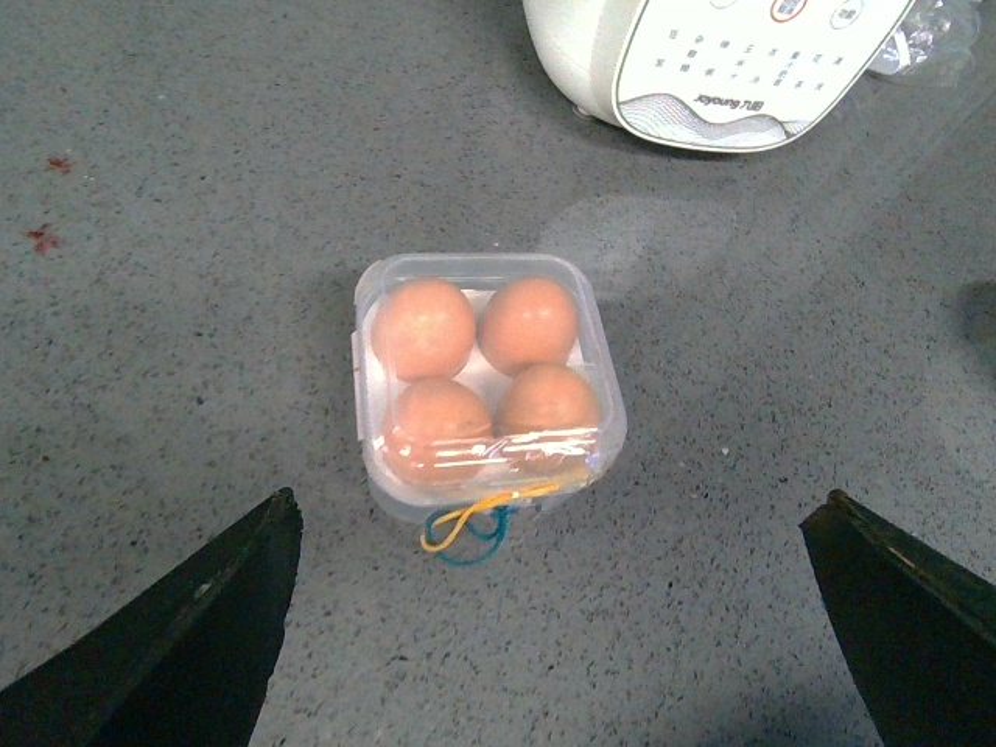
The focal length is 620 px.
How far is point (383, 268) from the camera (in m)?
0.24
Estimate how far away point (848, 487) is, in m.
0.32
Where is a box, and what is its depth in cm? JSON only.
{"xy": [506, 459], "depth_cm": 22.3}
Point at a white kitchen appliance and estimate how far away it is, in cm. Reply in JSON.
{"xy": [738, 77], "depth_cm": 35.1}
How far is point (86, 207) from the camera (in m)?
0.30
